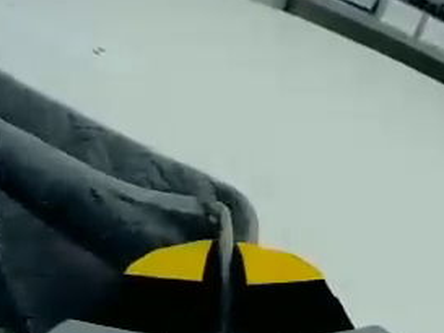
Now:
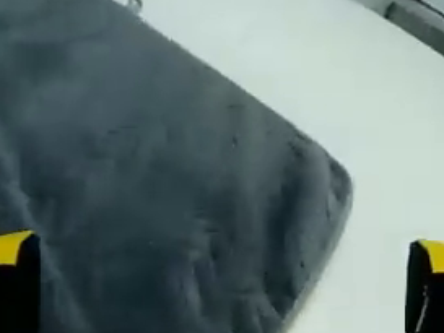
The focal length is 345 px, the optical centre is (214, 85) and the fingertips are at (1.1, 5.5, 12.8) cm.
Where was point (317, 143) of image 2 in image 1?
[194, 169]
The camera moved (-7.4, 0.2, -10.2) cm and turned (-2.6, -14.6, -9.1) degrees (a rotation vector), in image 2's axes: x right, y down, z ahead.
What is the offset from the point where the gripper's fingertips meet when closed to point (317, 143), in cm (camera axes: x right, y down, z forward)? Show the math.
Same point in image 1: (194, 169)
Lens distortion: too large to triangulate
Depth by eye ≈ 32.1 cm
Right of the camera ≈ 10.0 cm
Down from the camera ≈ 5.7 cm
From the fingertips = (right, down, depth) - fingertips = (10.0, 5.7, 32.1) - (1.1, 5.5, 12.8) = (8.9, 0.2, 19.3) cm
If I closed now, would that point be between the fingertips? no
